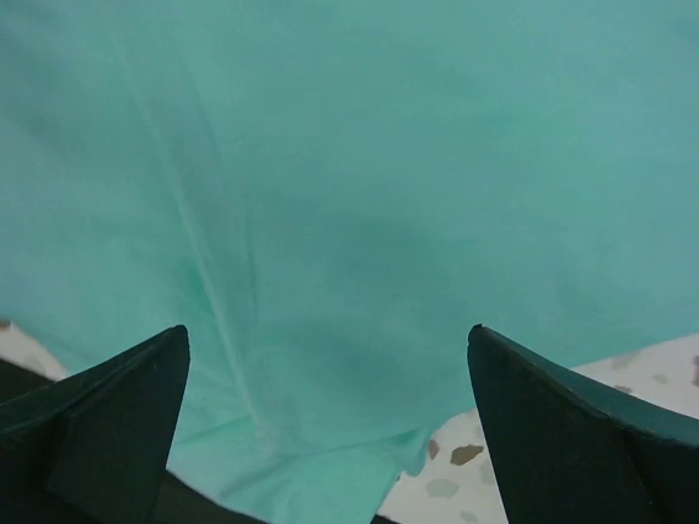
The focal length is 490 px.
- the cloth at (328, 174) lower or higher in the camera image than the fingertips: Higher.
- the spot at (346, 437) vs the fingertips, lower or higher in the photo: Lower.
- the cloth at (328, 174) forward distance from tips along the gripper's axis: 11.6cm.
